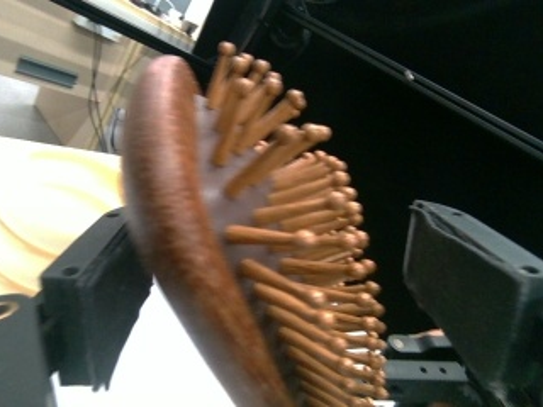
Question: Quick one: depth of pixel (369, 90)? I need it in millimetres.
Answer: 1265 millimetres

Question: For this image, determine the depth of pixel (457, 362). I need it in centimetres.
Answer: 19.7 centimetres

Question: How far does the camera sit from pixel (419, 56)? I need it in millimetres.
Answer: 1164 millimetres

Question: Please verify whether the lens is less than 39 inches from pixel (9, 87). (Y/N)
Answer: N

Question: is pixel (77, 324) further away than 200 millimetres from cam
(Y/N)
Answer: N

